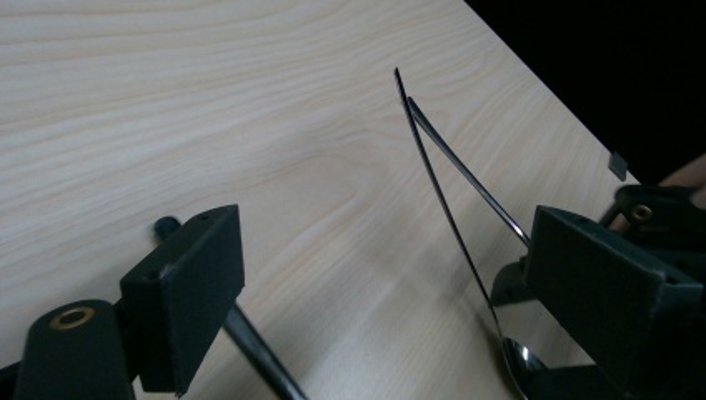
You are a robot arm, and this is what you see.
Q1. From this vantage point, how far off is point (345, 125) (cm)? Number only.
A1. 20.9

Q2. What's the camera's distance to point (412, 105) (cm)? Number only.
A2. 25.0

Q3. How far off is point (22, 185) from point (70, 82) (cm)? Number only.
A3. 4.9

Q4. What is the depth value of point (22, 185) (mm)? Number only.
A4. 117

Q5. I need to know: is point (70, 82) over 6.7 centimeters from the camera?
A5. yes

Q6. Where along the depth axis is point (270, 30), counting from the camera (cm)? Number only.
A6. 22.0

